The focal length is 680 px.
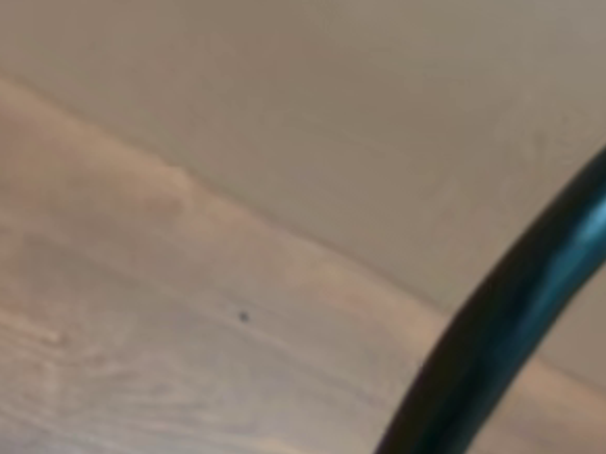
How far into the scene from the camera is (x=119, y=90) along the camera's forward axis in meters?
0.709

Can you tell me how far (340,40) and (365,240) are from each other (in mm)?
231

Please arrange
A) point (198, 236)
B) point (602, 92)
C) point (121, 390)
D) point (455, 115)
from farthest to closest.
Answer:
point (198, 236) > point (455, 115) > point (602, 92) > point (121, 390)

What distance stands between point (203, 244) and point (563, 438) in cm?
44.7

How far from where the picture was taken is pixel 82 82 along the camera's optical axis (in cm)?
71.3

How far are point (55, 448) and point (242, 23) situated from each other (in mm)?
399

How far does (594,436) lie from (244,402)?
1.397 ft

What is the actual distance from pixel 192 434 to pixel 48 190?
10.91 inches

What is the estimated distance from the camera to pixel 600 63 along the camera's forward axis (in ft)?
1.889

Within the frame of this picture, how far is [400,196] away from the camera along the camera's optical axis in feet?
2.330

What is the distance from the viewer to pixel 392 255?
762 mm

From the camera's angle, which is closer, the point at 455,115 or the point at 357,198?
the point at 455,115

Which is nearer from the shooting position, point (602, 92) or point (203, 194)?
point (602, 92)

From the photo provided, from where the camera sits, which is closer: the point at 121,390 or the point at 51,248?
the point at 121,390

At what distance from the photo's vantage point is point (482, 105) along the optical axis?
0.625 meters

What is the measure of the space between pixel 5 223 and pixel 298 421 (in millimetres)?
321

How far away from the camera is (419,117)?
648 mm

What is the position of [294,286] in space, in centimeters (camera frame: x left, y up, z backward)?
(0.9, -6.3, -70.9)

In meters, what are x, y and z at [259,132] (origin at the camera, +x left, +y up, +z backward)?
(0.045, 0.096, -0.700)

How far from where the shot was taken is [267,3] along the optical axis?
2.011 ft

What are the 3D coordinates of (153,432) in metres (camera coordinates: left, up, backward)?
(0.123, -0.168, -0.541)

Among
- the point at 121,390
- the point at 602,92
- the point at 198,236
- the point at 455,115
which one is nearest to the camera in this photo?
the point at 121,390

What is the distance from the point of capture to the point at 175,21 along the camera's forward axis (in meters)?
0.646
